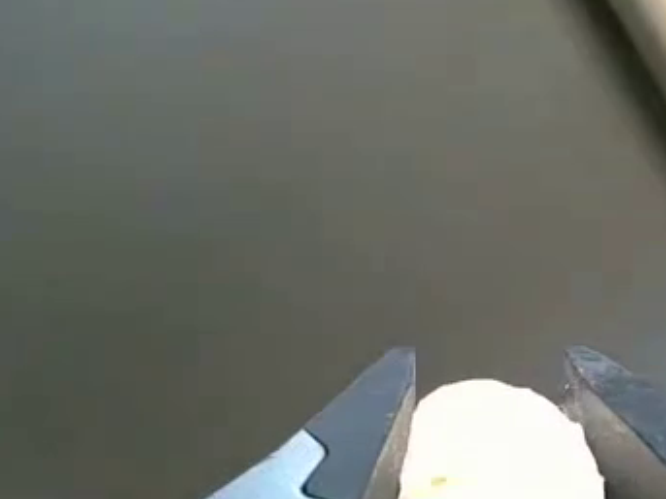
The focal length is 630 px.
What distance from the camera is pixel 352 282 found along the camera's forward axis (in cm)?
25.6

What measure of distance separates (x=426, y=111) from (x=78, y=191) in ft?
0.458

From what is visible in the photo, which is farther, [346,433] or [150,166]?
[150,166]

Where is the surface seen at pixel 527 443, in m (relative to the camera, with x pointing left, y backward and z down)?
(-0.026, -0.080, 0.026)

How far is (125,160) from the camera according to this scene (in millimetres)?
224

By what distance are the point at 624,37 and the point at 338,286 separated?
8.54 inches

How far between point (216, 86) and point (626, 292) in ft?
0.723

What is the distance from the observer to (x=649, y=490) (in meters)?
0.065

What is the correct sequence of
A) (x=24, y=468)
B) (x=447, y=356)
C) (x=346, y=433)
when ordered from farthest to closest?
(x=447, y=356), (x=24, y=468), (x=346, y=433)

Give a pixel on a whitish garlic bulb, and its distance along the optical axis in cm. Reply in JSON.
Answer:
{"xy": [494, 484], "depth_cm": 7.4}

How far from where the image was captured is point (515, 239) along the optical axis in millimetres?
289

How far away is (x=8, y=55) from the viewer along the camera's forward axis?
216 mm

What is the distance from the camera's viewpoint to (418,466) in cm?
8.2

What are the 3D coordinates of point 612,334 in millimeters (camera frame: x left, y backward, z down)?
(-142, -302, 43)

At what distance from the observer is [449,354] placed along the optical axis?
0.887 ft

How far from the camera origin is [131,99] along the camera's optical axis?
8.91 inches

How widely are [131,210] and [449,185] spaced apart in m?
0.131

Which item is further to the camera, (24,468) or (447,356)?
(447,356)
